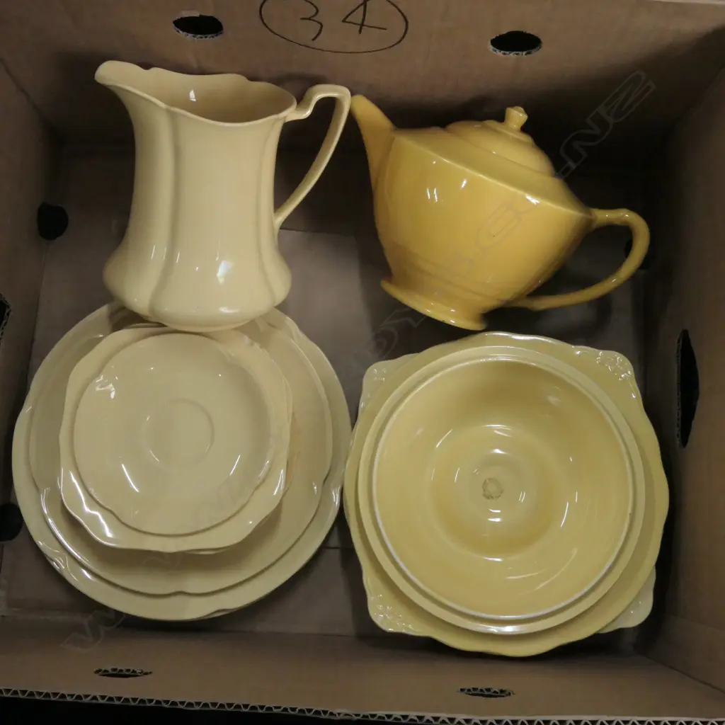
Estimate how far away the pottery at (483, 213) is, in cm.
74.5
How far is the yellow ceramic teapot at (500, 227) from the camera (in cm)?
74.5
